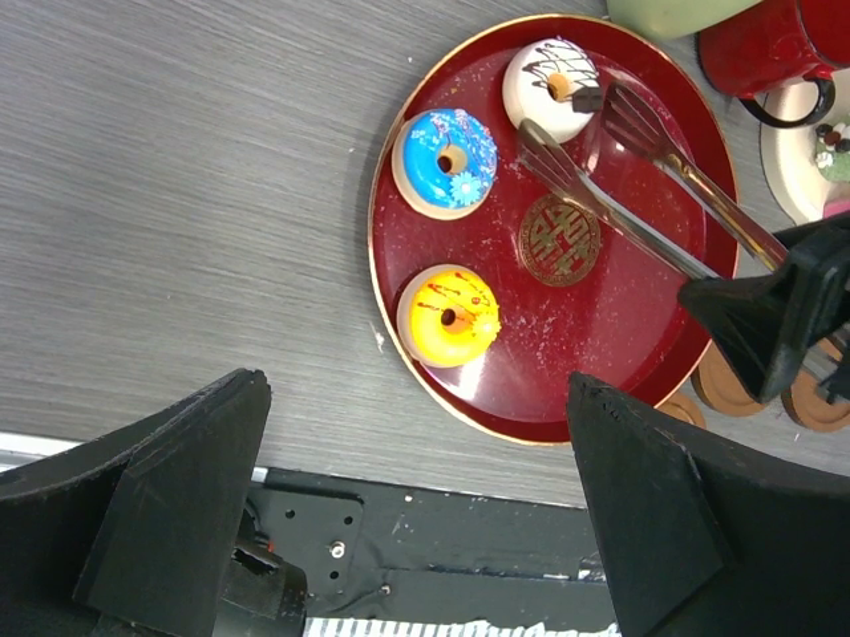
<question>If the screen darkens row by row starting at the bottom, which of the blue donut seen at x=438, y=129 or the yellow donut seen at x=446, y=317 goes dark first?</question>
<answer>The yellow donut.</answer>
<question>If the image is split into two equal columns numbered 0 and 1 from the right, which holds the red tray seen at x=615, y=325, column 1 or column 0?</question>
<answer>Column 0.</answer>
